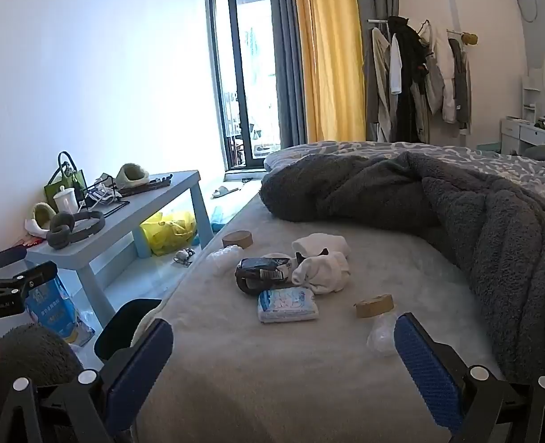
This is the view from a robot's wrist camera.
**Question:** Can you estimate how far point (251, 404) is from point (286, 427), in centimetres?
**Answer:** About 4.3 centimetres.

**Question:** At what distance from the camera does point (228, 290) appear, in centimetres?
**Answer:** About 38.9 centimetres.

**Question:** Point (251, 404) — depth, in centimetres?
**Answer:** About 23.3 centimetres.

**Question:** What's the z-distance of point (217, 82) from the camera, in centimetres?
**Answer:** About 238.4 centimetres.

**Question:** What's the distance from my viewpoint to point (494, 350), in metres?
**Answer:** About 0.208 metres.

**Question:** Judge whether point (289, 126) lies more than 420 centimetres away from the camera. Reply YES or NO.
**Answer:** NO.

